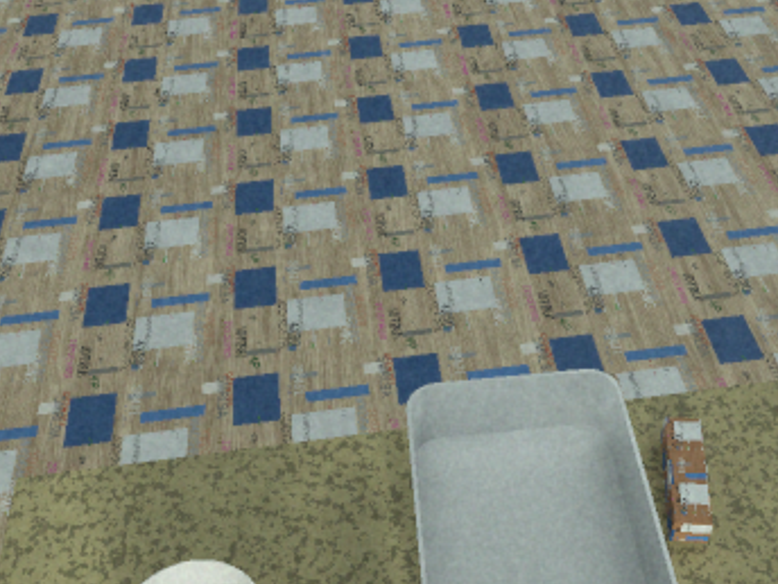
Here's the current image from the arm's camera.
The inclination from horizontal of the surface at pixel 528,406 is 90°.
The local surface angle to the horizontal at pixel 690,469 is 0°.
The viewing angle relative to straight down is 47°.
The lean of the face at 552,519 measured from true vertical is 90°.
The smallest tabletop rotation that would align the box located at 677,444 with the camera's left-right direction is 83°.
